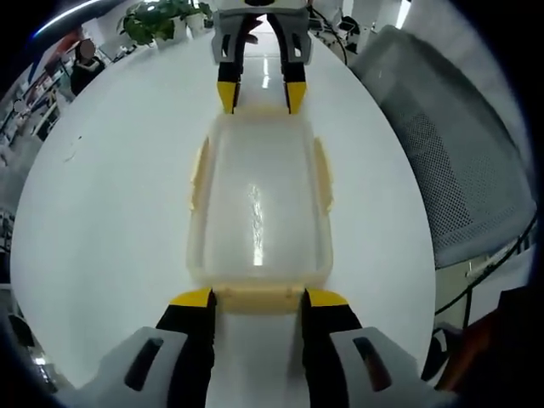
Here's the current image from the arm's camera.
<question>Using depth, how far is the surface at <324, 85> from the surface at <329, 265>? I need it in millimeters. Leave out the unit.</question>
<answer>266</answer>
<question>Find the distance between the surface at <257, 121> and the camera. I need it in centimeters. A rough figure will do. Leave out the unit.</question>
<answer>19</answer>
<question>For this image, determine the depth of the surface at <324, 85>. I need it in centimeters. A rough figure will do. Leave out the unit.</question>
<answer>23</answer>
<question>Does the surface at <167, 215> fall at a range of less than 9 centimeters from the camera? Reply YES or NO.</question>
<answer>NO</answer>
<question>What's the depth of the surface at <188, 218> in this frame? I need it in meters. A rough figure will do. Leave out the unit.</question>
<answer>0.15</answer>
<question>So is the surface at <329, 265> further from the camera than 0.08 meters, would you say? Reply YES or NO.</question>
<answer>YES</answer>
